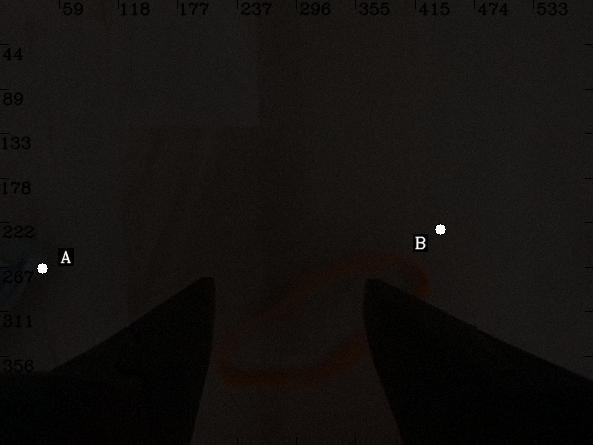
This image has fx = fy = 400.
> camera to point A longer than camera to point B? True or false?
False
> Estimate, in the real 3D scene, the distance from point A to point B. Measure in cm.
13.3 centimeters
